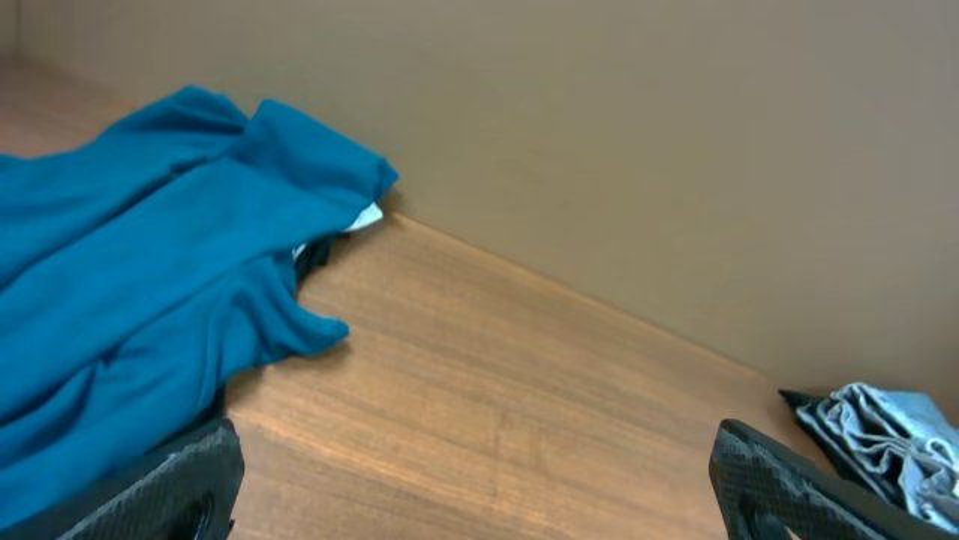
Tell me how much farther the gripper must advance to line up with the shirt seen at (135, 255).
About 8.8 inches along the axis.

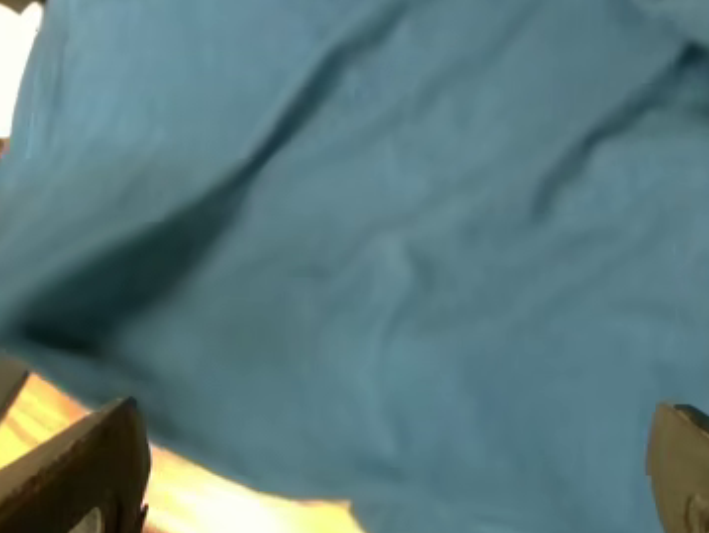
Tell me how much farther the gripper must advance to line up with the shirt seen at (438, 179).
About 11.9 inches along the axis.

